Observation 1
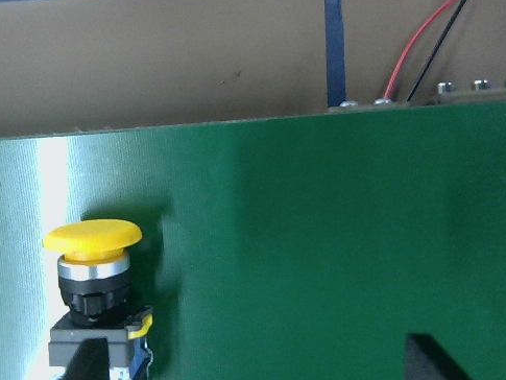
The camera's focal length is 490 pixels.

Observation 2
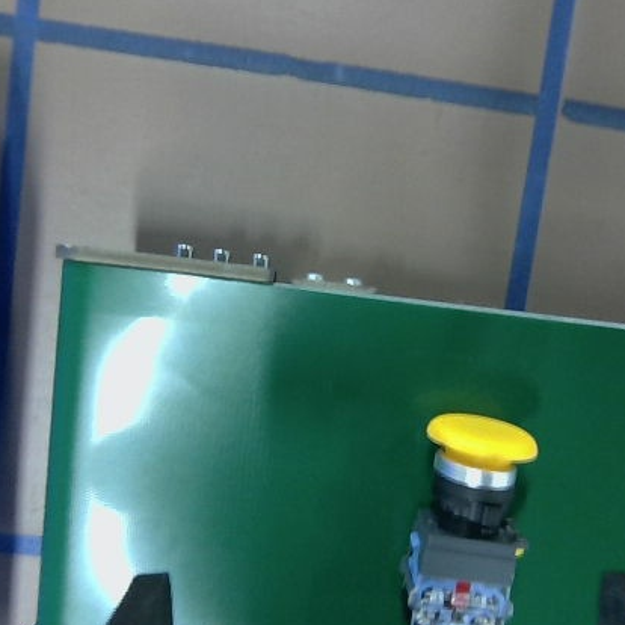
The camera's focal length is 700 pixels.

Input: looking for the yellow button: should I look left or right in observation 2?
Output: right
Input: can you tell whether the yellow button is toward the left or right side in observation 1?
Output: left
